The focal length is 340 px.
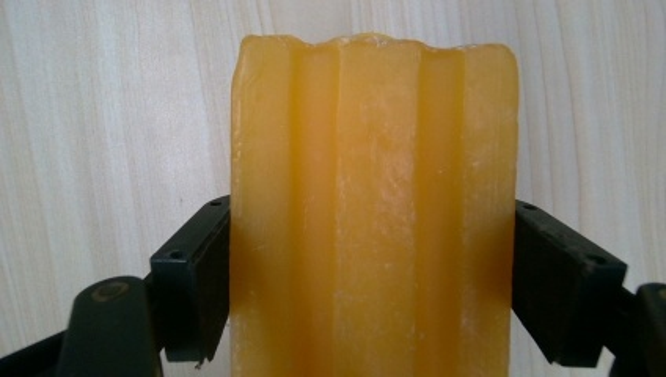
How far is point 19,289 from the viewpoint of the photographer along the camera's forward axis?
0.527ft

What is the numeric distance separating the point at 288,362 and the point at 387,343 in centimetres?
2.3

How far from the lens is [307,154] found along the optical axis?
7.5 centimetres

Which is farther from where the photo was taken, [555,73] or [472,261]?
[555,73]

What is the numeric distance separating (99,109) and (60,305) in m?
0.10

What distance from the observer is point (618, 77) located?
17.5 centimetres

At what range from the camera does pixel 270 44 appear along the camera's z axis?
0.245 feet

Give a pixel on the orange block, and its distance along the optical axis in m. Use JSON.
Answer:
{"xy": [374, 212], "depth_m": 0.074}

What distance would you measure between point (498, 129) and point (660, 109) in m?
0.17

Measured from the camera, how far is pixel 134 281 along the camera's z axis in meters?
0.07

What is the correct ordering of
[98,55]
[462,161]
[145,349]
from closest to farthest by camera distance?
[145,349]
[462,161]
[98,55]

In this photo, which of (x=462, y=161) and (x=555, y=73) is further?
(x=555, y=73)

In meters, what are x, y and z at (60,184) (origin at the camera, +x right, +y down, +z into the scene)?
(-0.129, -0.002, 0.160)

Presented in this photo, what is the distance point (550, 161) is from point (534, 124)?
0.02 metres

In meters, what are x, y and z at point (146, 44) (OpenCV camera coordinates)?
(-0.088, -0.068, 0.161)

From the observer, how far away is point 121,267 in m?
0.16

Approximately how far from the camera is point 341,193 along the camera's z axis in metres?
0.07

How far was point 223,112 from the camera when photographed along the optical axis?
165 mm
